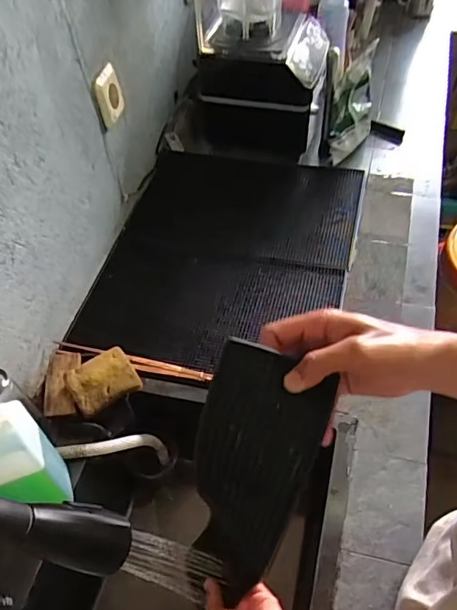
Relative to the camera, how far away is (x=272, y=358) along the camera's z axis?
396mm

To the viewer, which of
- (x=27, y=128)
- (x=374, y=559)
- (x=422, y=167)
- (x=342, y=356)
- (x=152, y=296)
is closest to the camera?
(x=342, y=356)

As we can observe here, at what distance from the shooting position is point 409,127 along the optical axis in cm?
162.4

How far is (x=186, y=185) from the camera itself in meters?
1.140

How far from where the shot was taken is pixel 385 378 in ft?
1.288

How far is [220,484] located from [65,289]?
1.809ft

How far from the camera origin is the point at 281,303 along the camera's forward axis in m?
0.910

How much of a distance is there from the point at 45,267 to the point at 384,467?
23.81 inches

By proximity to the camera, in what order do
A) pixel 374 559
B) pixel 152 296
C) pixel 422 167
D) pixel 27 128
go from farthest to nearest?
pixel 422 167 → pixel 152 296 → pixel 27 128 → pixel 374 559

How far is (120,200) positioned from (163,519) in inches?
25.99

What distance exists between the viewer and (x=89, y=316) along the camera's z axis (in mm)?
917

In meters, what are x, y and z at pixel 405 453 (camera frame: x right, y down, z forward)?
(0.261, 0.223, 0.697)

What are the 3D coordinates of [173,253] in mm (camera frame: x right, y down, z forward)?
(-107, -86, 1005)

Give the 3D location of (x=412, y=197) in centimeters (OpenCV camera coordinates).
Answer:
(38.4, -20.8, 108.5)

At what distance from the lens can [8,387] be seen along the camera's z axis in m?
0.652

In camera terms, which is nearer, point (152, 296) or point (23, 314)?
point (23, 314)

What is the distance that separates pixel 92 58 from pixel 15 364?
0.516m

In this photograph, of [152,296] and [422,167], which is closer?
[152,296]

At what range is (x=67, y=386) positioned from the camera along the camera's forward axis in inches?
28.04

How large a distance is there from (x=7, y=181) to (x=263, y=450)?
1.694ft

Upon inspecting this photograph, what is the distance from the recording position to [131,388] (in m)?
0.740

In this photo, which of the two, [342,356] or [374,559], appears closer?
[342,356]

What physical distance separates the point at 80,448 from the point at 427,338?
20.26 inches
